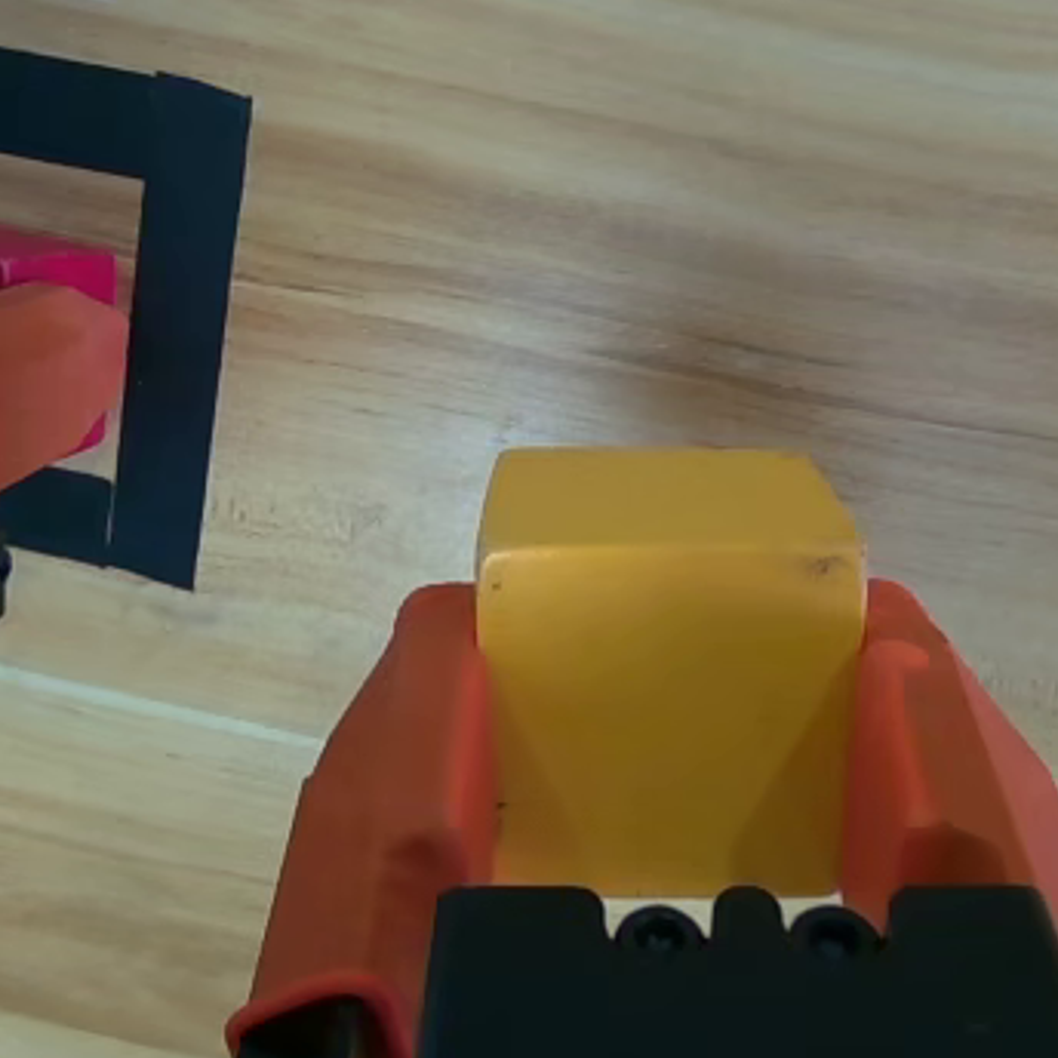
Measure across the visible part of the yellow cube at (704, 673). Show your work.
Physical size: about 4.0 cm
Edges: (490, 673), (853, 673)
Apparent size = 853 - 490 = 363 px
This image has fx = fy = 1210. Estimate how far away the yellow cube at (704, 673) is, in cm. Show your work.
Depth = focal length * physical size / apparent size = 1210 * 4.0 / 363 = 13.3 cm
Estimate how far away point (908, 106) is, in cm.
22.2
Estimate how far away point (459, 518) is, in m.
0.250
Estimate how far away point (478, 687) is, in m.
0.128
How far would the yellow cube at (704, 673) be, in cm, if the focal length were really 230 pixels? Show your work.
Depth = focal length * physical size / apparent size = 230 * 4.0 / 363 = 2.5 cm
